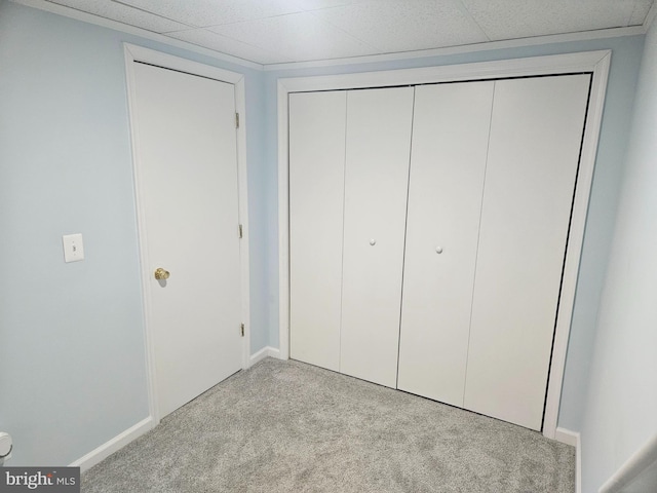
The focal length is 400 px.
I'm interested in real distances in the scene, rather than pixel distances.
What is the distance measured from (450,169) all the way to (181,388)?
7.02ft

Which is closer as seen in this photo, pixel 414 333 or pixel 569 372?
pixel 569 372

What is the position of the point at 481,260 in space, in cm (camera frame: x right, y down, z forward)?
(90, 8, 234)

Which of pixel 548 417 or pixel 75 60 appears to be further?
pixel 548 417

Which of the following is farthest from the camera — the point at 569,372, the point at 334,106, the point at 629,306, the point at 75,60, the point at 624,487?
the point at 334,106

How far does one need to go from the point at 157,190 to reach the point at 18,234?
0.71 meters

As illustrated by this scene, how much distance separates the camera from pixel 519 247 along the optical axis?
2229mm

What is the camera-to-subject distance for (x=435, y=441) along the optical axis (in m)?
2.28

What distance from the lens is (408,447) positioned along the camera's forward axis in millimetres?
2230

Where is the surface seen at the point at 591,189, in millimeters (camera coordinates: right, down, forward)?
(1324, -287, 2010)

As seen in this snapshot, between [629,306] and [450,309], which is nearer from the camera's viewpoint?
[629,306]

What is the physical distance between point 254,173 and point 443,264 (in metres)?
1.45

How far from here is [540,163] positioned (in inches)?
83.1

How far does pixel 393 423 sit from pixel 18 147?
2357mm

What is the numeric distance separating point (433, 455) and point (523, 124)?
1.84 metres

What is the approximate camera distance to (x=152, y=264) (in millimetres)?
2238

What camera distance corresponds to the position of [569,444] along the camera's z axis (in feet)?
7.40

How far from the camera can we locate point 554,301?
2.20 meters

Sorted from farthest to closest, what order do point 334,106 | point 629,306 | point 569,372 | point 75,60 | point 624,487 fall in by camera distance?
point 334,106 → point 569,372 → point 75,60 → point 629,306 → point 624,487

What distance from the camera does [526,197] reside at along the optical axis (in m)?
2.17

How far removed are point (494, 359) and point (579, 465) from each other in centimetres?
64

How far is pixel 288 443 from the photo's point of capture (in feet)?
7.39

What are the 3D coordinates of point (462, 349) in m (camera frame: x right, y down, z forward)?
(0.84, 0.64, 2.50)
